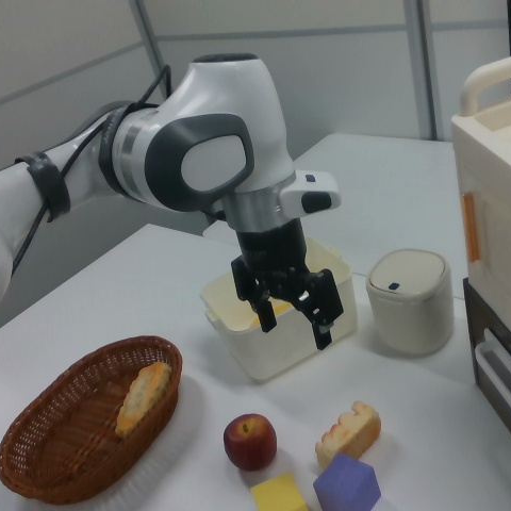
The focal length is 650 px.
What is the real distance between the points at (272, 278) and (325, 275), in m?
0.072
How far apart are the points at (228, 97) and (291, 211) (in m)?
0.138
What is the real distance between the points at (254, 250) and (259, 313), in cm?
12.8
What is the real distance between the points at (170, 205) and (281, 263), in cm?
15.8
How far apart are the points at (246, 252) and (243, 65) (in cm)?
20.7
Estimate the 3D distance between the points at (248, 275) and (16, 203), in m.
0.290
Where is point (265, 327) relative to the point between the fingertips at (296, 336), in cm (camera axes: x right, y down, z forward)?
-4.0, -1.0, 1.8
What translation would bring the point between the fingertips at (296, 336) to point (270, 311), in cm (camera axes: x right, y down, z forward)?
-3.3, -3.0, 2.1
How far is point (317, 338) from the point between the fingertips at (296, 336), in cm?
5.3
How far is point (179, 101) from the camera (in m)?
0.608
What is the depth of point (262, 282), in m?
0.762
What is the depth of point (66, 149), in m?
0.643
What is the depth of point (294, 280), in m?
0.735
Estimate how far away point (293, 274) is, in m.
0.731
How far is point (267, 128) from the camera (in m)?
0.649
